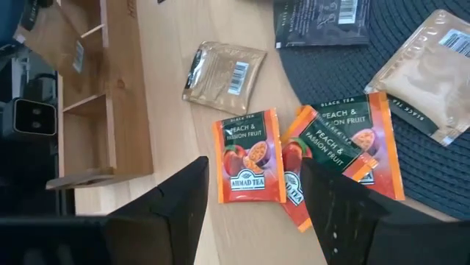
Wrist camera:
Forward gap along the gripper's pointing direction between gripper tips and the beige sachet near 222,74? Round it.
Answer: 14 cm.
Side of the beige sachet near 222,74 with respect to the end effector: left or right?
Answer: Left.
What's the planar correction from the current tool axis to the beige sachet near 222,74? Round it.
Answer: Left by 2 cm, then up by 3 cm.
